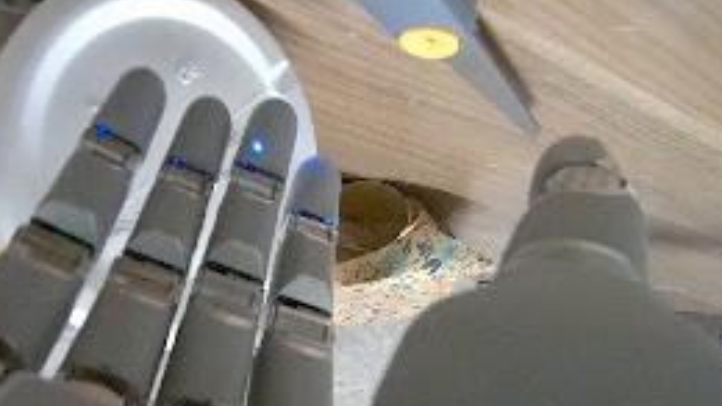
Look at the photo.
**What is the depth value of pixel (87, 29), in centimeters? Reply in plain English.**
Approximately 16.7 cm.

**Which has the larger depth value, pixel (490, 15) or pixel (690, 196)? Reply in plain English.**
Pixel (690, 196) is further.

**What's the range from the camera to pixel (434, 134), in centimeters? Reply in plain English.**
The depth is 31.1 cm.

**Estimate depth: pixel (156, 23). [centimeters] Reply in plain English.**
Estimated at 18.0 cm.

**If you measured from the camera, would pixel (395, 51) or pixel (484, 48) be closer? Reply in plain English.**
Pixel (484, 48), by the look of it.

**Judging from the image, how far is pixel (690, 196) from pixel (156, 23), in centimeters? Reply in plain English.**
Roughly 28.9 cm.

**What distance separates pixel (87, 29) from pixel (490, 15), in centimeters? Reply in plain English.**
Around 11.5 cm, point to point.

